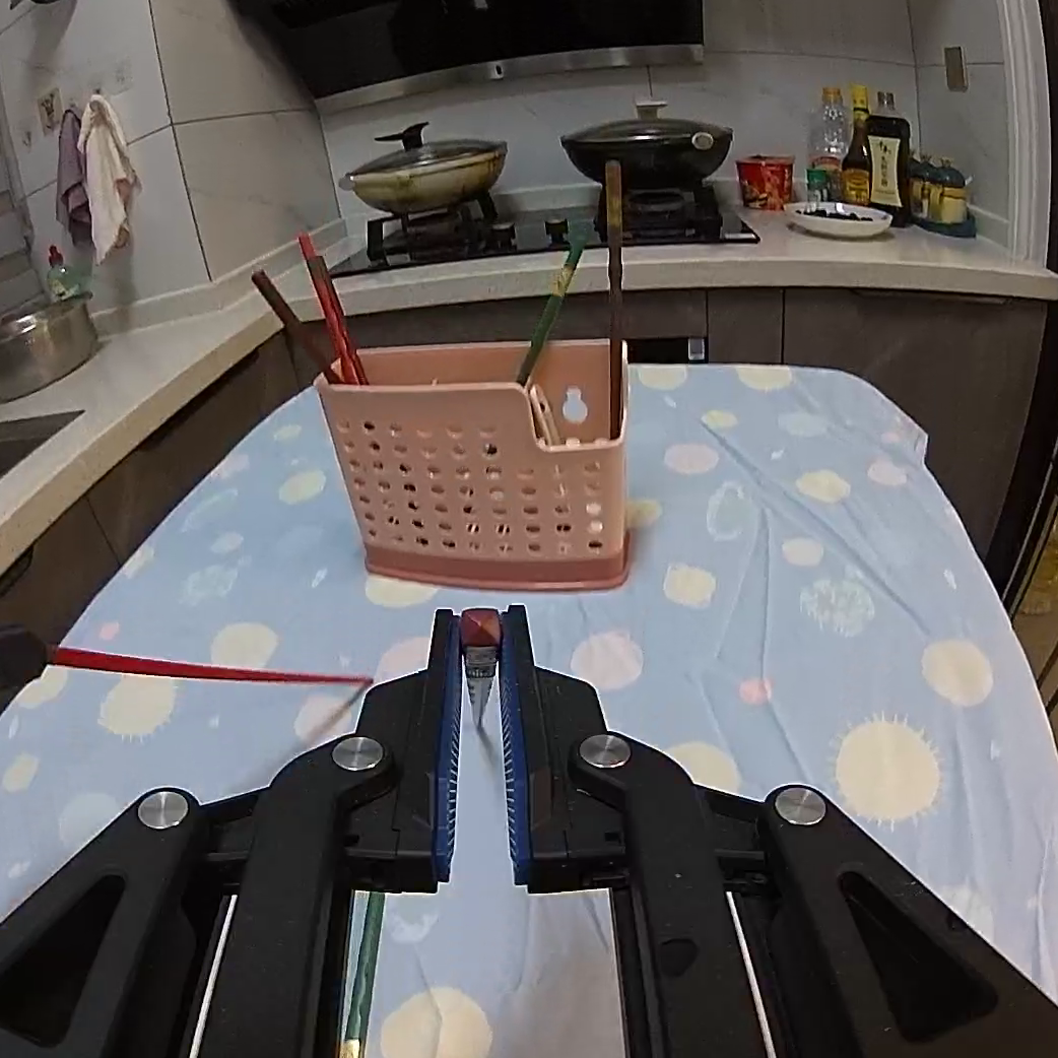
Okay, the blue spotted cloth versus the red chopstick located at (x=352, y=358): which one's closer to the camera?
the blue spotted cloth

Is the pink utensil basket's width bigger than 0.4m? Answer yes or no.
no

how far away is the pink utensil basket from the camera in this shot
0.384m

